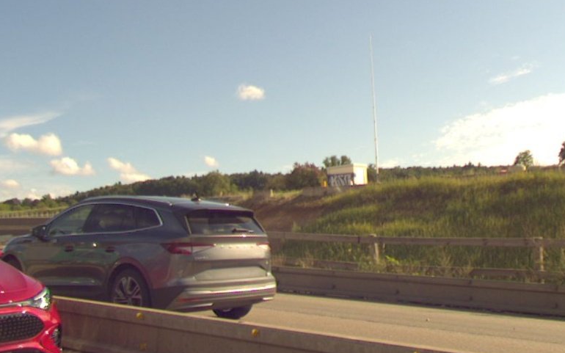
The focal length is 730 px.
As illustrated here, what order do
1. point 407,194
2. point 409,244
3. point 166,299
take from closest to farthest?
1. point 166,299
2. point 409,244
3. point 407,194

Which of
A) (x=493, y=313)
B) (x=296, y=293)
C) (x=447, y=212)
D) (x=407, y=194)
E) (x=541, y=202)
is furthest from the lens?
(x=407, y=194)

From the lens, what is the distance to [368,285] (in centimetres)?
787

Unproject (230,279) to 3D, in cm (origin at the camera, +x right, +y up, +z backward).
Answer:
(-52, -103, -749)

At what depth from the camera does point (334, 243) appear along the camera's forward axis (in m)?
7.69

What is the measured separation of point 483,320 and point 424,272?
3.21 metres

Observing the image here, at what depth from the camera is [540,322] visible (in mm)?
10801

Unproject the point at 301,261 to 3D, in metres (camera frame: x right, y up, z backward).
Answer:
(0.19, -0.82, -7.23)

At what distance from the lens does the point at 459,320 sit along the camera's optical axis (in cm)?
1047

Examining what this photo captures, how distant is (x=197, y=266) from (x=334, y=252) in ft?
4.78

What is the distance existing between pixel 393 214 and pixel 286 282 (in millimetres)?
51342

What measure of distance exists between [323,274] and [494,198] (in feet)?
156

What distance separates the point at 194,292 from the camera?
7.84m

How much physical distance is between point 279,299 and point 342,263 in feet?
2.84

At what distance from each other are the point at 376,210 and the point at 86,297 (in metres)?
51.4

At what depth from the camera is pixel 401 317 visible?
10.6m

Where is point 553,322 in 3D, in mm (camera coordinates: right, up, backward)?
(3975, -2081, -10546)

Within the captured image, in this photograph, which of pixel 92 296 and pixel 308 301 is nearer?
pixel 308 301

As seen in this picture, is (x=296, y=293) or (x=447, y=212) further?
(x=447, y=212)

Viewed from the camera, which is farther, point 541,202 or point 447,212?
point 447,212

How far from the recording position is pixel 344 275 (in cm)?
776

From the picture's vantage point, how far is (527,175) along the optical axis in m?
53.2

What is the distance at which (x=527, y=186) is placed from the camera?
52071 millimetres
